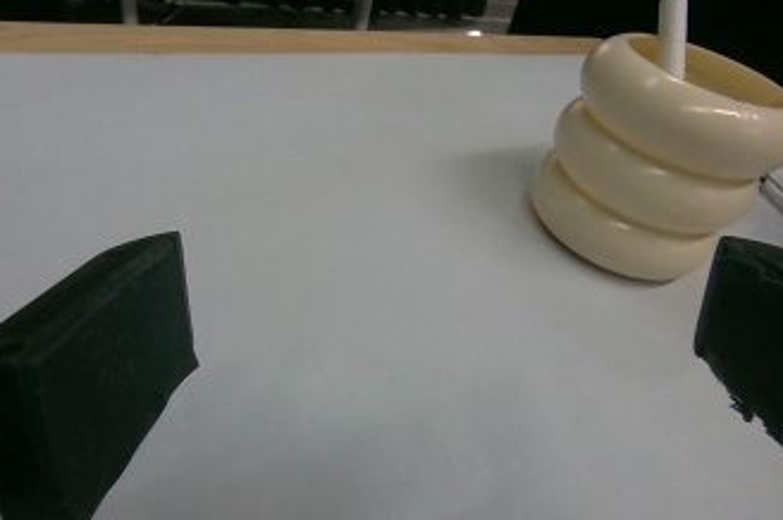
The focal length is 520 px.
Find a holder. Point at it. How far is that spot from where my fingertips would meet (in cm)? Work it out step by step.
Where the fingertips would meet: pixel (437, 268), depth ≈ 11.4 cm
Holder: pixel (662, 172), depth ≈ 23.1 cm
Ahead = object depth - fingertip depth = 23.1 - 11.4 = 11.7 cm
Right of the fingertips ≈ 11.1 cm
Down from the fingertips ≈ -3.5 cm
Total distance = sqrt(ahead^2 + right^2 + down^2) = sqrt(11.7^2 + 11.1^2 + (-3.5)^2) = 16.5 cm
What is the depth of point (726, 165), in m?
0.219
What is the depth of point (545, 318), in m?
0.235
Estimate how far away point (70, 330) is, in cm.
6.0
